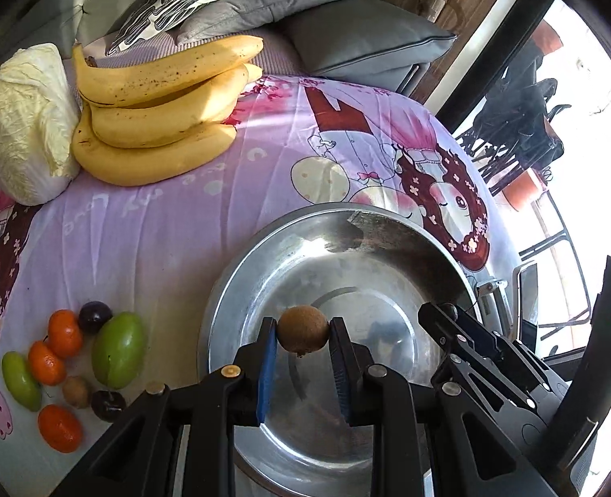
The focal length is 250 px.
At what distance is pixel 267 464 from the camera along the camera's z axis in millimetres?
110

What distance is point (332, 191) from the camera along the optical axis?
22.9 centimetres

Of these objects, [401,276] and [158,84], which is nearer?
[158,84]

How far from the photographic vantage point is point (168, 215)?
0.185 m

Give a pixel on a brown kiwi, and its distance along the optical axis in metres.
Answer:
(302, 333), 0.107 metres

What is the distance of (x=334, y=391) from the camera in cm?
16.2

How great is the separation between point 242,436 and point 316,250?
0.148 metres

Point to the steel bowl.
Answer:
(261, 267)

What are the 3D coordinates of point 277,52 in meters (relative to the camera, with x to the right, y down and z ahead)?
(-0.051, -0.373, 0.360)

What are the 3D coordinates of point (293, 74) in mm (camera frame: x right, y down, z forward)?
(-19, -309, 361)

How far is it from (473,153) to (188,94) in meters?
1.178

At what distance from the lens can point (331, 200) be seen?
22.3 centimetres

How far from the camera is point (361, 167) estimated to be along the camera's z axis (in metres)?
0.260

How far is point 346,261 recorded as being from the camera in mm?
209

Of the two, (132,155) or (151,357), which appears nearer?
(151,357)

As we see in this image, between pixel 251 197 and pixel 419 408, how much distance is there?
0.192 m

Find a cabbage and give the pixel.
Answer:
[23,121]

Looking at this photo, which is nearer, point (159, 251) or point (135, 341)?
point (135, 341)

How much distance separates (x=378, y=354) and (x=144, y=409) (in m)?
0.174

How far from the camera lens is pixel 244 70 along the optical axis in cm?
20.1
